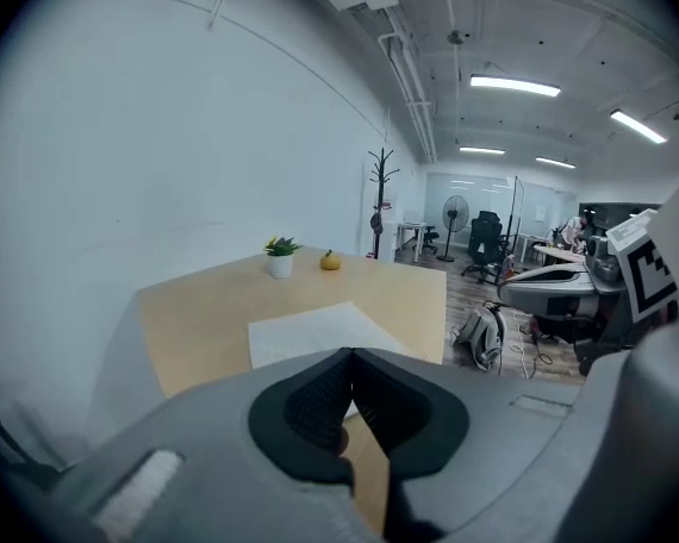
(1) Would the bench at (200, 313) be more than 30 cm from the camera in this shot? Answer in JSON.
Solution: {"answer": true}
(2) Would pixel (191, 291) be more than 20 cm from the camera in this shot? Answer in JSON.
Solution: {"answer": true}
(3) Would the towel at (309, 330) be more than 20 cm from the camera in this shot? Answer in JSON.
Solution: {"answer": true}
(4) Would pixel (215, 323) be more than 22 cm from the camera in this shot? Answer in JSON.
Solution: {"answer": true}
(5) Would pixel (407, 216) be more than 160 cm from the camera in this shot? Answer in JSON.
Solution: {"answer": true}
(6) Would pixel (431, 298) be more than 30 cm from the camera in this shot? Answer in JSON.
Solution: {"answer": true}
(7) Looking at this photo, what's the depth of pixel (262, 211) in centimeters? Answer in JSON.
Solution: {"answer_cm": 100.9}
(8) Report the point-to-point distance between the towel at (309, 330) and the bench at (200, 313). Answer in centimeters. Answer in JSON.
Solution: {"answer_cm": 32.6}
